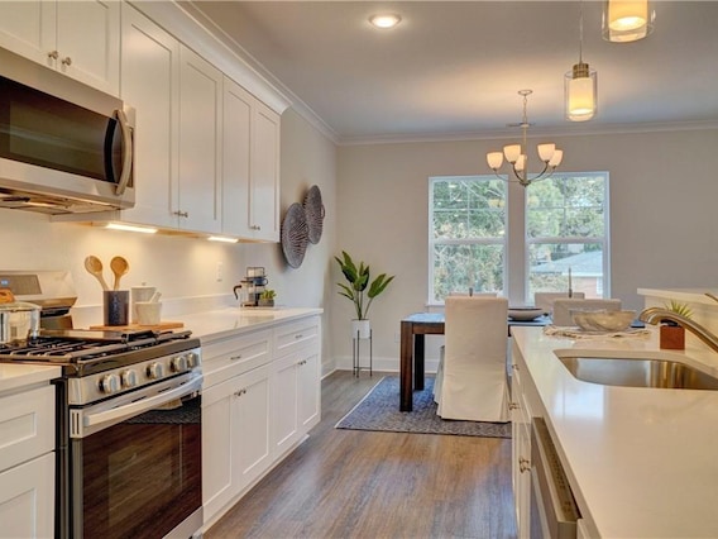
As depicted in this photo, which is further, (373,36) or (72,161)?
(373,36)

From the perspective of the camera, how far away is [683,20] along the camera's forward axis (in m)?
3.33

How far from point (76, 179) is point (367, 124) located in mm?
4110

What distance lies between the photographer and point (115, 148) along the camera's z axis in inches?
86.9

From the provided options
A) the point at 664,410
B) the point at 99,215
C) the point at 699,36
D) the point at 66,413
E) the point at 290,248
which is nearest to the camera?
the point at 664,410

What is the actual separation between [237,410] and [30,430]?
4.01 feet

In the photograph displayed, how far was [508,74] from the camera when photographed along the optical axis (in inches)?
167

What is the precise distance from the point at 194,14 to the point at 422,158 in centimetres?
350

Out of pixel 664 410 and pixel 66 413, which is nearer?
pixel 664 410

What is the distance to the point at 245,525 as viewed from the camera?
2.55 m

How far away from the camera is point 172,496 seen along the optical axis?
6.95 feet

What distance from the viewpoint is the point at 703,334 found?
5.27 feet

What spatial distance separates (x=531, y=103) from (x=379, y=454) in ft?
10.8

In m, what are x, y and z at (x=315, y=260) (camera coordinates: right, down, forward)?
(-0.45, -0.10, 5.83)

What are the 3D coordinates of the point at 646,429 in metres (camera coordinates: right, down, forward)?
(0.51, 0.28, 1.00)

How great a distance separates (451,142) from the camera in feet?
20.4

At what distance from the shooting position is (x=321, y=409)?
4.65m

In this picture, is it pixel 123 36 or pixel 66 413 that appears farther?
pixel 123 36

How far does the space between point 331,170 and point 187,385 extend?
4.41 meters

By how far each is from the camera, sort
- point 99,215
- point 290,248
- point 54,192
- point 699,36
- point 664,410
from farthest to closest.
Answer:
point 290,248, point 699,36, point 99,215, point 54,192, point 664,410

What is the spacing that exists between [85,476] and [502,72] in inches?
149

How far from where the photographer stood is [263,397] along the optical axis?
2.96 metres

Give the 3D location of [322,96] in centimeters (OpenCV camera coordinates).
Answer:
(-31, -148, 485)
